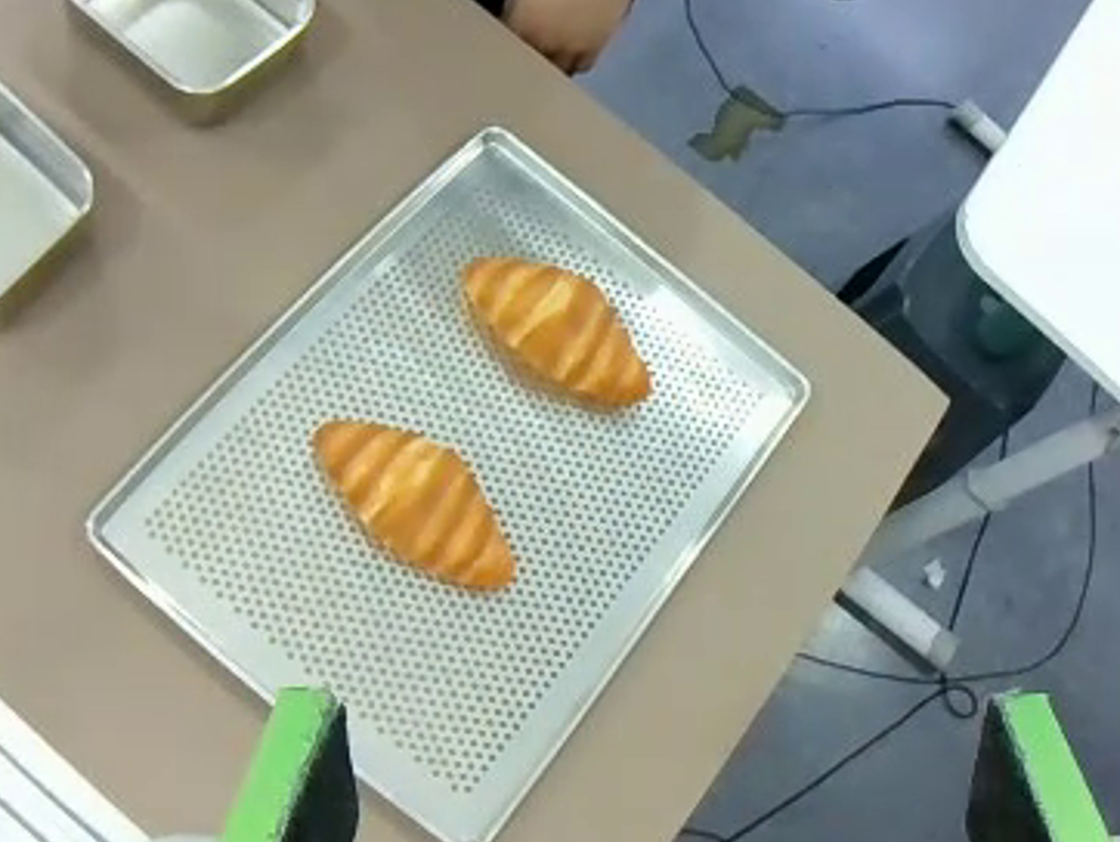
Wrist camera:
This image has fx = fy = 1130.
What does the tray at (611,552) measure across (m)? Looks like 0.309 meters.
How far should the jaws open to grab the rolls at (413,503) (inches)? It's about 2.8 inches across.
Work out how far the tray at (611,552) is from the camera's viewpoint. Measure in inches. I'd estimate 28.6 inches.
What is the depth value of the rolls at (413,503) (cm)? Looks like 64.9 centimeters.
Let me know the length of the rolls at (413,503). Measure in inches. I'd say 5.6 inches.
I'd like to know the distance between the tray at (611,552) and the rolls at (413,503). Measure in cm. It's about 14.2 centimeters.
